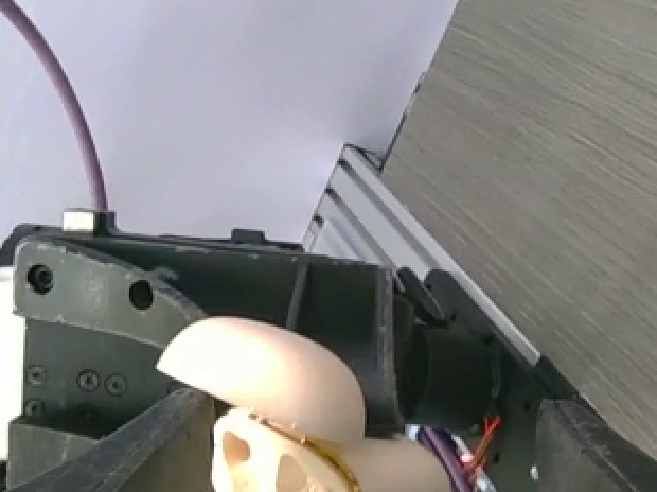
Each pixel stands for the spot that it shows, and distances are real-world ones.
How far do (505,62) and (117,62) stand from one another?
11.87 inches

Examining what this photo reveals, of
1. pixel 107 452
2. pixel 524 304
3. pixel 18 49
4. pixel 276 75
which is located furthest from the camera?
pixel 276 75

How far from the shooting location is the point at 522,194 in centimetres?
54.0

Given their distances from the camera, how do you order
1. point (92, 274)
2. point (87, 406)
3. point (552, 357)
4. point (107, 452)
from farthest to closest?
1. point (552, 357)
2. point (87, 406)
3. point (92, 274)
4. point (107, 452)

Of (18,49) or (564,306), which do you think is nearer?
(564,306)

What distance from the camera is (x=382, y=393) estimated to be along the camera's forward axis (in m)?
0.16

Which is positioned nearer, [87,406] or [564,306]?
[87,406]

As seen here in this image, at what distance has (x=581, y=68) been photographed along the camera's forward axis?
0.52 metres

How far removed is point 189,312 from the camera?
200 millimetres

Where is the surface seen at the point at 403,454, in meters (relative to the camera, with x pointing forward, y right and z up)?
(0.149, 0.014, -0.038)

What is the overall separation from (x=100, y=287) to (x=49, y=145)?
1.664ft

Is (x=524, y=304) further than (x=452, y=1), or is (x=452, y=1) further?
(x=452, y=1)

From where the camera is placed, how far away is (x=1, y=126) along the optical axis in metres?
0.67

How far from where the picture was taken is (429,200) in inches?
25.08

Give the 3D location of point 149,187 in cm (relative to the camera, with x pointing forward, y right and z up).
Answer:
(73.3, -15.3, 4.9)

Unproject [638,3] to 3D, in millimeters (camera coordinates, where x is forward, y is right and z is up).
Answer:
(483, 181, 140)

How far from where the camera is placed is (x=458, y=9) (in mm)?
655

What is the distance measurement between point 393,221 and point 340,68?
0.507ft

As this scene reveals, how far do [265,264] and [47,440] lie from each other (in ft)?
0.25

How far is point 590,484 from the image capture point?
107 millimetres

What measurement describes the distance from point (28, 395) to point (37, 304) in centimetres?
3.3

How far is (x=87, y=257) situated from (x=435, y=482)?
0.370 feet

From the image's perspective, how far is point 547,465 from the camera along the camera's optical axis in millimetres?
135
